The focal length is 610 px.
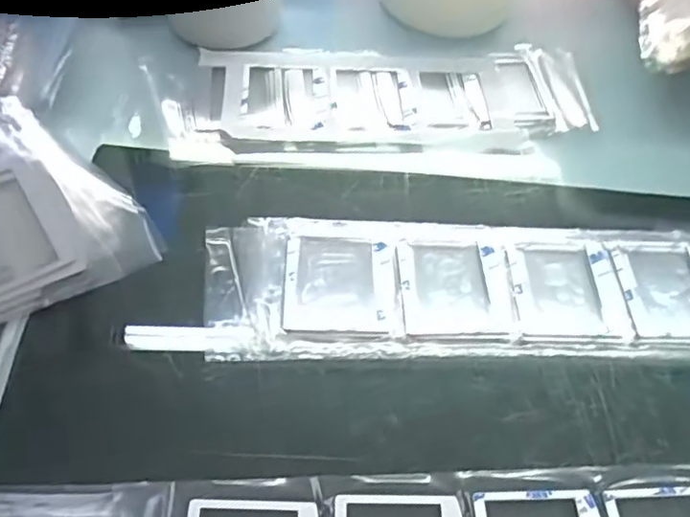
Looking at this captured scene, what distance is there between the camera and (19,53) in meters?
0.423

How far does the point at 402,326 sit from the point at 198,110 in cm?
21.4

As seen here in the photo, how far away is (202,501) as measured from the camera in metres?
0.285

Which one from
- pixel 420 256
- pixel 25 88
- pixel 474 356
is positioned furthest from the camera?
pixel 25 88

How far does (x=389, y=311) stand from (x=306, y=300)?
4.7cm

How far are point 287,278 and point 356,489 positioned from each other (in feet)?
0.401

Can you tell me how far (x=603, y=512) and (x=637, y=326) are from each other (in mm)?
109

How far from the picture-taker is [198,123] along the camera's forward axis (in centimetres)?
42.1

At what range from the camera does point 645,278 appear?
1.202 feet

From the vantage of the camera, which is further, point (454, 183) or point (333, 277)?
point (454, 183)

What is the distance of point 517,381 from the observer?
0.329 m

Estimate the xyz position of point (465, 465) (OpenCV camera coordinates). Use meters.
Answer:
(0.060, 0.103, 0.304)

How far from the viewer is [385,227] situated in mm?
373

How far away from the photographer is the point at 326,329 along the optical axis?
0.334 m

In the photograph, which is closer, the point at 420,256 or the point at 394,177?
the point at 420,256

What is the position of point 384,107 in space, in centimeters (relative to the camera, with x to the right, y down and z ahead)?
(2.8, -10.8, 43.9)

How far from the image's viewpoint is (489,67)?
0.475 metres

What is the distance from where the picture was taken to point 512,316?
13.62 inches

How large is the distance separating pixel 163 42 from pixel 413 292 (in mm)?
281

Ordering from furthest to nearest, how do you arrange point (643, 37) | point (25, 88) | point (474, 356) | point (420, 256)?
1. point (643, 37)
2. point (25, 88)
3. point (420, 256)
4. point (474, 356)

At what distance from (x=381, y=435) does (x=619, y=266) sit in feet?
0.590

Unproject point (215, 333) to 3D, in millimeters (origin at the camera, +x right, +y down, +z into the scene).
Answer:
(-70, 41, 334)
